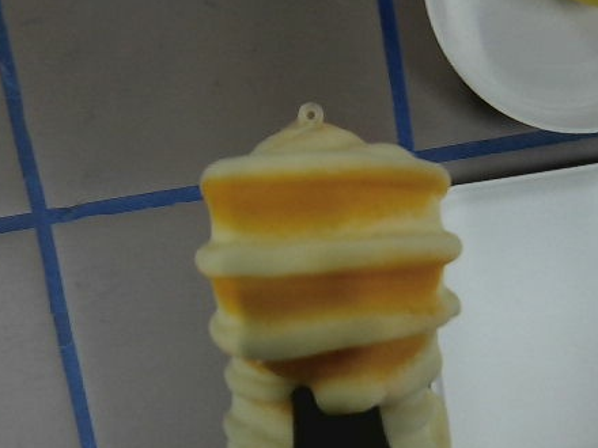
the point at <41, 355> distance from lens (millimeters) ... 411
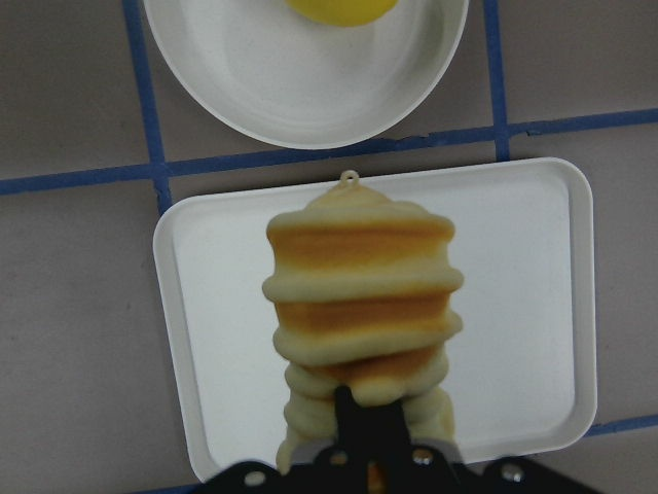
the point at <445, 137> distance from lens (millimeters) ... 334
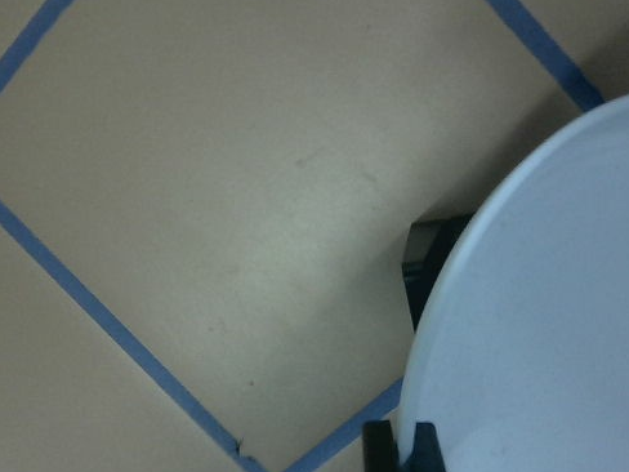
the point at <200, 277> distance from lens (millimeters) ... 285
